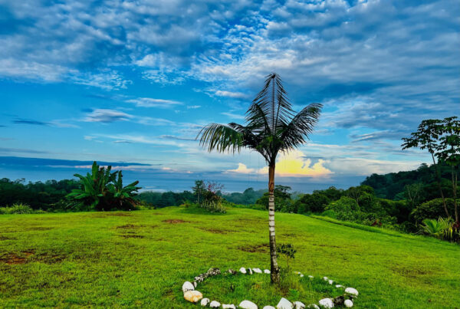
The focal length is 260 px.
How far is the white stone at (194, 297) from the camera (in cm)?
455.5
